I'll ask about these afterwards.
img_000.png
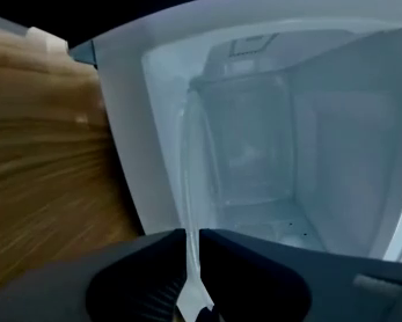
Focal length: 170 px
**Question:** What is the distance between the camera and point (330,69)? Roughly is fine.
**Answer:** approximately 7 inches

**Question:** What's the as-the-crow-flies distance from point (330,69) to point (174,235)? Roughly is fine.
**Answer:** approximately 10 inches

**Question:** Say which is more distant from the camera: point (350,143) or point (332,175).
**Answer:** point (332,175)

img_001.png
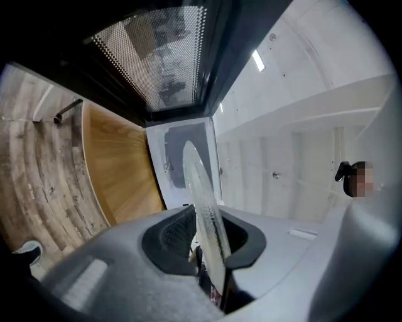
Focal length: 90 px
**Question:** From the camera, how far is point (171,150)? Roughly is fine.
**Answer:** approximately 13 inches

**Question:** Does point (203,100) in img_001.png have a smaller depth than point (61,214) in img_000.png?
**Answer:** no

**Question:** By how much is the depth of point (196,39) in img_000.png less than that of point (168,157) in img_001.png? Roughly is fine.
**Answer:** 10 inches

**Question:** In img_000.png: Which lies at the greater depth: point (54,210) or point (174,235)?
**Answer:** point (174,235)

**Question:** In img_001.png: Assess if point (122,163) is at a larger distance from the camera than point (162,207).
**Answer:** no

